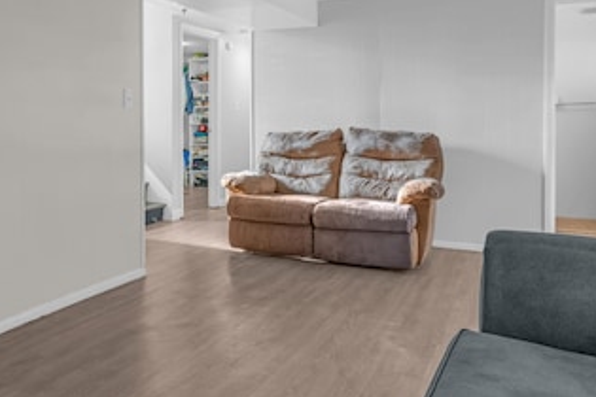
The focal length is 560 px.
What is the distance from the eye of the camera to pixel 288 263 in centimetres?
440

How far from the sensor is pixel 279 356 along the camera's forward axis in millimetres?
2712

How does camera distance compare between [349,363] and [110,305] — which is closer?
[349,363]

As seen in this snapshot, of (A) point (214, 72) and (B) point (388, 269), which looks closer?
(B) point (388, 269)

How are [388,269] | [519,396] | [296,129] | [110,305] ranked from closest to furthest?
[519,396] < [110,305] < [388,269] < [296,129]

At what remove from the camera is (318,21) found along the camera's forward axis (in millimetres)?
5318

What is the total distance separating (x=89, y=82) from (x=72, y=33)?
0.32 metres

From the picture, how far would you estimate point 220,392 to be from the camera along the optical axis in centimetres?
233

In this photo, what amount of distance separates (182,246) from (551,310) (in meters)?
3.54

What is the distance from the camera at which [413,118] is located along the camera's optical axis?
16.7 ft

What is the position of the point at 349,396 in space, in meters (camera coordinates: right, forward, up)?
(0.18, 2.38, -0.76)

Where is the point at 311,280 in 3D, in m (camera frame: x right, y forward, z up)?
(0.06, 3.97, -0.54)

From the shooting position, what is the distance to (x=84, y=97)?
3.24 m

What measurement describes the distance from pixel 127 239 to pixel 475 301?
2.21m

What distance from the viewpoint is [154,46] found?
19.6 ft

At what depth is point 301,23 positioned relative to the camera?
5.11 metres

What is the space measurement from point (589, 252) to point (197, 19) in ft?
17.2

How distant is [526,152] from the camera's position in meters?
4.83

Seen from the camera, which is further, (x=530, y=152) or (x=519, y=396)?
(x=530, y=152)

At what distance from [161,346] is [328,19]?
364 cm

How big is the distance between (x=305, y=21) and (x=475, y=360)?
159 inches

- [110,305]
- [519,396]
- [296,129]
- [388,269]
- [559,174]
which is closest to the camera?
[519,396]

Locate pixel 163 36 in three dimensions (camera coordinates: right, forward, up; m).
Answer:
(-1.49, 5.89, 1.79)
